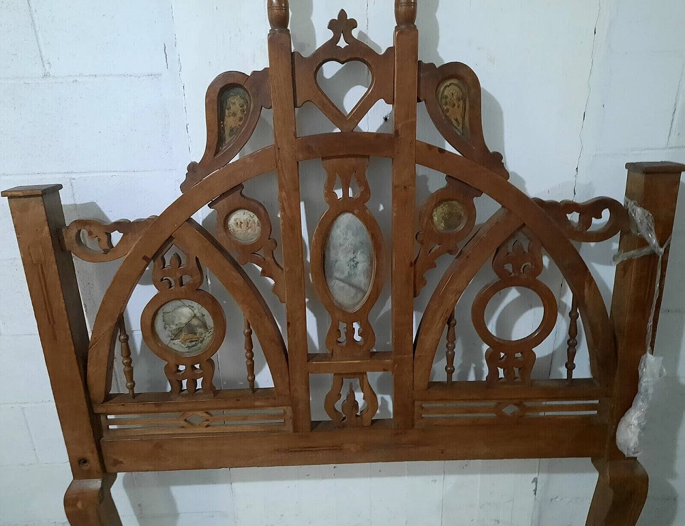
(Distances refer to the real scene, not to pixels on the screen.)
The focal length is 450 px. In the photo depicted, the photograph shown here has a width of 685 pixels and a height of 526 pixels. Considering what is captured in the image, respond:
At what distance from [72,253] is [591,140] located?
0.98 metres

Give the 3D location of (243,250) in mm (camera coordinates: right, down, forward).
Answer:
(-172, -22, 771)

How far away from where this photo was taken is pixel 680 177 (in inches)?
29.3

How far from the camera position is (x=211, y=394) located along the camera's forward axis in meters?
0.83

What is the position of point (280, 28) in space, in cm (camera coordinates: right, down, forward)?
(-9, -35, 67)

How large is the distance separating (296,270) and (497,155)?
15.4 inches

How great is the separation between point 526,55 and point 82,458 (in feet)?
3.62

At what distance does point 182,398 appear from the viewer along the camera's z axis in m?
0.83

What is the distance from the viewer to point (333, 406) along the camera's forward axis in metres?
0.84

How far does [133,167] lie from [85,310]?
0.32 meters

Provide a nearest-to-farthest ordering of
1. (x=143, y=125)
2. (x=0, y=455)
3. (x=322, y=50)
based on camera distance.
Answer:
1. (x=322, y=50)
2. (x=143, y=125)
3. (x=0, y=455)

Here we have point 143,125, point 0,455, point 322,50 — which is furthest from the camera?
point 0,455

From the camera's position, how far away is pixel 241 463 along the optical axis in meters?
0.85

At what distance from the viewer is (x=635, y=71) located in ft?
2.66

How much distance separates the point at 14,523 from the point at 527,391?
4.04 feet

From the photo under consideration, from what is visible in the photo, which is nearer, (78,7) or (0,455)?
(78,7)

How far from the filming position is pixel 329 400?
32.9 inches

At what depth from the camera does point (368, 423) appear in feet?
2.77

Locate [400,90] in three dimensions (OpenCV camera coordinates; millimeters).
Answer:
(90, -268, 694)

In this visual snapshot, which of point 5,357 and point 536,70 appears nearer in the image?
point 536,70

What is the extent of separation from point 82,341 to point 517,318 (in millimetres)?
856

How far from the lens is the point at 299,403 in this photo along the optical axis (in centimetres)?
82

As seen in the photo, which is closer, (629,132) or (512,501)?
(629,132)
